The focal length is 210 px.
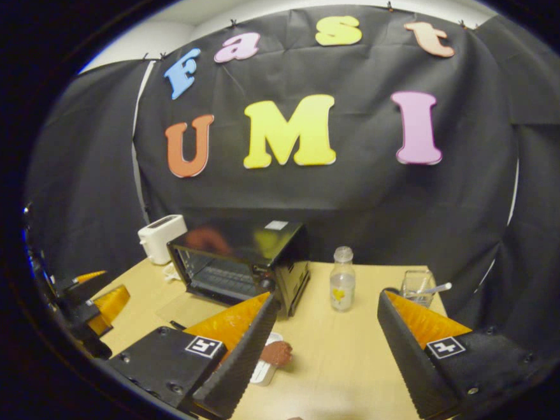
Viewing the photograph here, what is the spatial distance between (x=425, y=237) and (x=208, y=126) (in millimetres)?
1002

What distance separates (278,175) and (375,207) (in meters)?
0.374

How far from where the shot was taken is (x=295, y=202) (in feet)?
2.467

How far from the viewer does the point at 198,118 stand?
0.772 m

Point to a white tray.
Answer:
(264, 373)

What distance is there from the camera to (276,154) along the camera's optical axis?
0.730 meters

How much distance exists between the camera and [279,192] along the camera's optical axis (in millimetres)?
766

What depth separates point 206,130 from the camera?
0.782 metres

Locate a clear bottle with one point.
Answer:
(343, 287)

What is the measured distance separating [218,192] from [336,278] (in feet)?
2.075

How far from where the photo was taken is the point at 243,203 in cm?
82.3

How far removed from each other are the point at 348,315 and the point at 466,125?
0.808 m

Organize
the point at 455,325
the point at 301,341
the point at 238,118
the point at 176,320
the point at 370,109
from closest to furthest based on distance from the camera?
the point at 455,325 → the point at 301,341 → the point at 176,320 → the point at 370,109 → the point at 238,118

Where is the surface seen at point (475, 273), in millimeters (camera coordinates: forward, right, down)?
(525, 799, 305)

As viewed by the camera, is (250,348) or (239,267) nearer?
(250,348)

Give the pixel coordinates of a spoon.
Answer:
(441,288)

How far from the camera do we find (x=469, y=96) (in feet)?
1.263

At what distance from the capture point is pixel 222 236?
537mm

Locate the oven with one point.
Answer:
[241,263]

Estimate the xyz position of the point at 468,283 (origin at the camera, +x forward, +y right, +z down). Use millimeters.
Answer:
(547, 789, 365)
